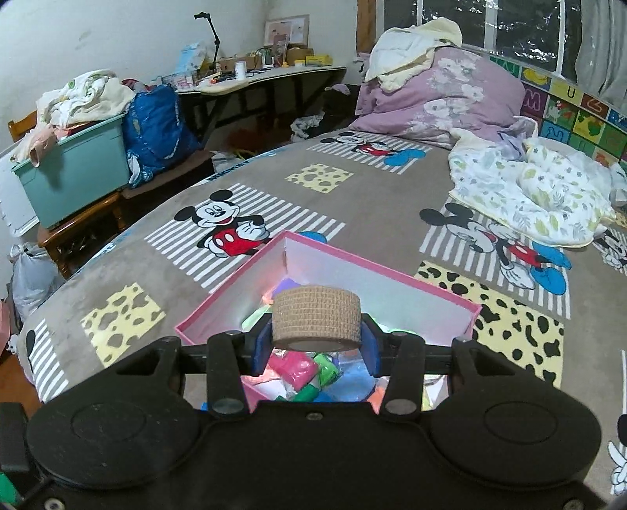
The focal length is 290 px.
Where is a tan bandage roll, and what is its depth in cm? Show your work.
Pixel: (316, 321)
Edges: (272, 318), (361, 318)
Span in the image = 361 − 272 = 89 px
Actual span ≈ 3.8 cm
Distance from the camera = focal length × actual span ÷ span in the image = 290 × 3.8 ÷ 89 = 12.4 cm
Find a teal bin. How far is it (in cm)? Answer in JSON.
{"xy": [73, 172], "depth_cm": 77.3}
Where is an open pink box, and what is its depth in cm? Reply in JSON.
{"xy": [218, 310], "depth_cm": 33.6}
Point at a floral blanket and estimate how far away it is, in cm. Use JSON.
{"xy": [530, 188], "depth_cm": 62.7}
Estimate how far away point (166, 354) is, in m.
0.075
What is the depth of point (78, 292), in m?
0.444
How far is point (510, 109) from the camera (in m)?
0.899
